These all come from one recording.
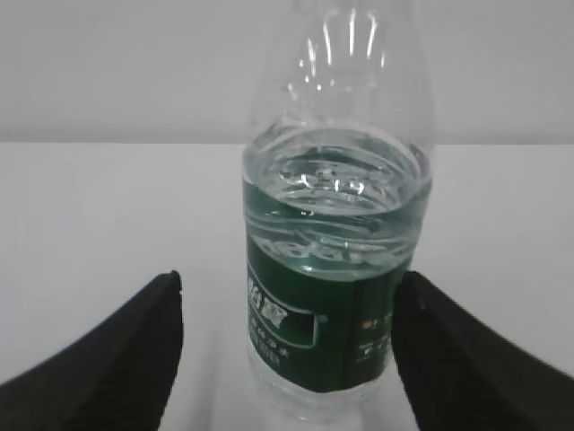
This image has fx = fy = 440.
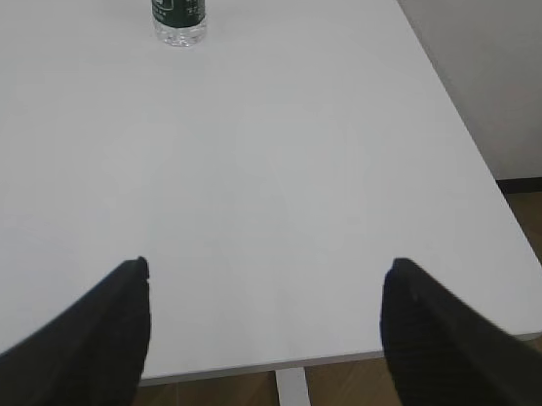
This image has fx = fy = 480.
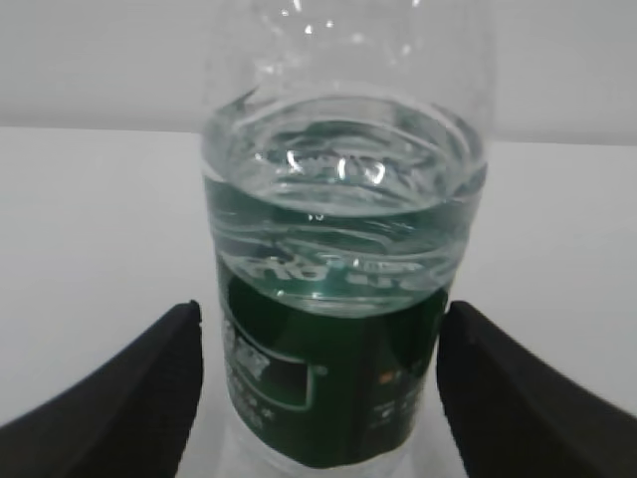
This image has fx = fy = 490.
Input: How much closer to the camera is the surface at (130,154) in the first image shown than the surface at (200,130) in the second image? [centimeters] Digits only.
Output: 11.9
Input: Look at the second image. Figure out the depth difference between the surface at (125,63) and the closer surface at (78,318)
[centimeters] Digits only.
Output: 42.5
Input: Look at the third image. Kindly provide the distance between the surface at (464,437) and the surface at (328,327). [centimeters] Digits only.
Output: 3.8
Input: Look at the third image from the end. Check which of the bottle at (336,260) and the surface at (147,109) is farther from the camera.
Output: surface at (147,109)
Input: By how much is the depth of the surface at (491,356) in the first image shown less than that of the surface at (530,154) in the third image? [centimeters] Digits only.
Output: 25.0
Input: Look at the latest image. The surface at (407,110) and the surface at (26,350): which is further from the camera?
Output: surface at (407,110)
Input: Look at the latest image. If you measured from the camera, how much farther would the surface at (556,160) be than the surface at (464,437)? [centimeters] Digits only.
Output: 22.0
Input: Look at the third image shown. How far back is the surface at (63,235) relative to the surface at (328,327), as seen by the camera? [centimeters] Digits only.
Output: 13.7
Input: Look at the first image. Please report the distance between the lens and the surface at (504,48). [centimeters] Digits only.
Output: 34.6
